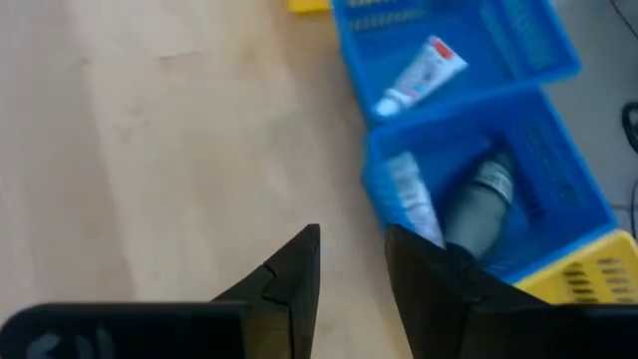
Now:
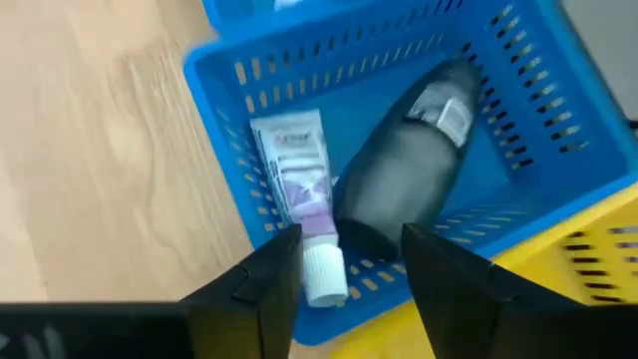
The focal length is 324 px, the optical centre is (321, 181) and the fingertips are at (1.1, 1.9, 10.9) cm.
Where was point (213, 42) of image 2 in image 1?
[382, 129]
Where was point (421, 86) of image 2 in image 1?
[480, 161]
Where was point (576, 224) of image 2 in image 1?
[576, 256]
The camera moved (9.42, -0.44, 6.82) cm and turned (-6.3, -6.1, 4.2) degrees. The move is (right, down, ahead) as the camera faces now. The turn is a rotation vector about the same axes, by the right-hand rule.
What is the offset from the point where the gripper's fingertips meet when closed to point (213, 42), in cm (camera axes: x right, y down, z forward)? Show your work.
Match in image 1: (382, 129)
Lens distortion: small
With the camera's turn undone = (382, 129) rotated by (6.3, 6.1, -4.2) degrees = (415, 84)
Parallax in x = 415 - 213 = 202 px
Pixels from centre = 415 - 321 = 94 px
Depth = (focal length * move right - pixels from centre * move ahead) / parallax = (324 * 9.42 - 94 * 6.82) / 202 = (3052.08 - 641.08) / 202 = 2411 / 202 = 11.9 cm
Right of the camera = (x - centre x) * depth / focal length = (213 - 321) * 11.9 / 324 = -4.0 cm
Down from the camera = (y - centre y) * depth / focal length = (42 - 181) * 11.9 / 324 = -5.1 cm
From the fingertips = (right, down, depth) - fingertips = (-4.0, -5.1, 11.9) - (1.1, 1.9, 10.9) = (-5.1, -7.0, 1.0) cm
Between the fingers? no
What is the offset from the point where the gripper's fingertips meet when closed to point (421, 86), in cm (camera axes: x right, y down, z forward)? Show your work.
Match in image 1: (480, 161)
Lens distortion: small
With the camera's turn undone = (480, 161) rotated by (6.3, 6.1, -4.2) degrees = (525, 109)
Parallax in x = 525 - 421 = 104 px
Pixels from centre = 525 - 321 = 204 px
Depth = (focal length * move right - pixels from centre * move ahead) / parallax = (324 * 9.42 - 204 * 6.82) / 104 = (3052.08 - 1391.28) / 104 = 1660.8 / 104 = 16.0 cm
Right of the camera = (x - centre x) * depth / focal length = (421 - 321) * 16.0 / 324 = 4.9 cm
Down from the camera = (y - centre y) * depth / focal length = (86 - 181) * 16.0 / 324 = -4.7 cm
From the fingertips = (right, down, depth) - fingertips = (4.9, -4.7, 16.0) - (1.1, 1.9, 10.9) = (3.8, -6.6, 5.1) cm
Between the fingers? no
